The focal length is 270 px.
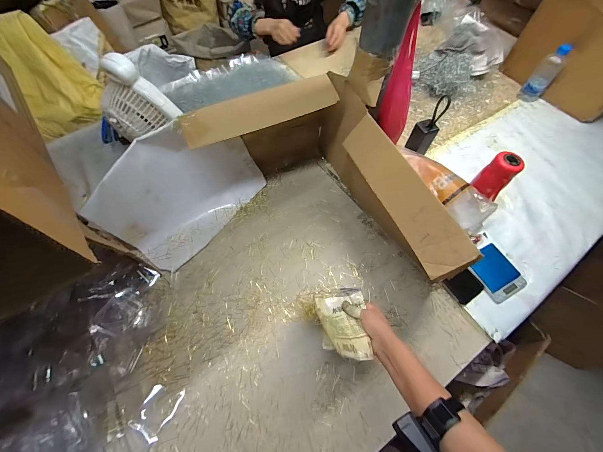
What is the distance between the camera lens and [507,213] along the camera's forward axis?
31.36 inches

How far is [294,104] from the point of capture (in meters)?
0.618

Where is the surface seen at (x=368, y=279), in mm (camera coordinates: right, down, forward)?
(167, 135, 672)

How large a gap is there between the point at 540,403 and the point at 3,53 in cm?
253.4

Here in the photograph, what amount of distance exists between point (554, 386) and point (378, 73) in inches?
62.77

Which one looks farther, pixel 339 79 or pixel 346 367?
pixel 339 79

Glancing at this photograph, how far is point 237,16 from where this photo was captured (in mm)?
1109

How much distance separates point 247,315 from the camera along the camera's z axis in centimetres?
62.7

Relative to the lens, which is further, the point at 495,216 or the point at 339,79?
the point at 495,216

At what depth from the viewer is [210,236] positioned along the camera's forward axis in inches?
28.50

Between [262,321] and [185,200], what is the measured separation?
381 mm

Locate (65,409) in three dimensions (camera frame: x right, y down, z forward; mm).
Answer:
(-430, 335, 487)

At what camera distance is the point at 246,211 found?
763 millimetres

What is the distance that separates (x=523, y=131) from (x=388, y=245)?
0.729m

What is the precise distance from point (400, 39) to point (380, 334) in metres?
0.565

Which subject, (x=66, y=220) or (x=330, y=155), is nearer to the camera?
(x=66, y=220)

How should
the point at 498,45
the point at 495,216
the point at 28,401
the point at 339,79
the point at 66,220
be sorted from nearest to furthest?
the point at 66,220, the point at 28,401, the point at 339,79, the point at 495,216, the point at 498,45

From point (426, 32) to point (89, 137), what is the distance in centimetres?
149.8

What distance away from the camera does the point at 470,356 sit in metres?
0.587

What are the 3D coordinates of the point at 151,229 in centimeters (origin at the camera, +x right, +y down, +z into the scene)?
(-38.3, 0.8, 68.2)

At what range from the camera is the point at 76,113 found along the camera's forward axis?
100.3 cm

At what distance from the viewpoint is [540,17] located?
3.120 feet

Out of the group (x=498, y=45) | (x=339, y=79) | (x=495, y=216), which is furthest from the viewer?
(x=498, y=45)
